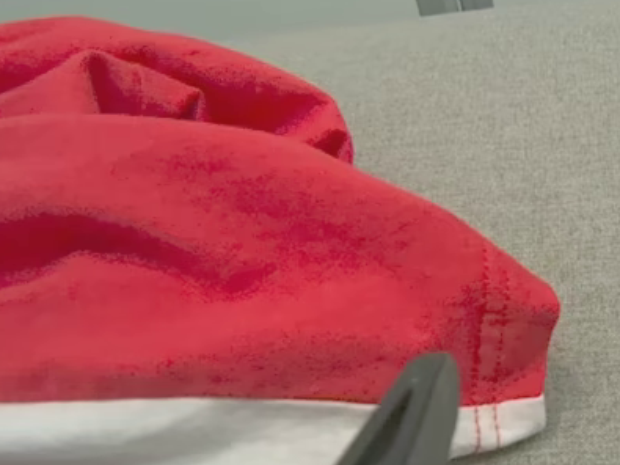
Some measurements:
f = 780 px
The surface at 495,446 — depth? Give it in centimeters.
about 18.2 cm
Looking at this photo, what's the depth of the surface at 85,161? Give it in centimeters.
about 22.3 cm
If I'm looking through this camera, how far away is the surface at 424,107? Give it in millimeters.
about 329 mm
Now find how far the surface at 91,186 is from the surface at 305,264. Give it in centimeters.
about 5.7 cm
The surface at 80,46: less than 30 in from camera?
yes
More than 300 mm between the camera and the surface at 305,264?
no
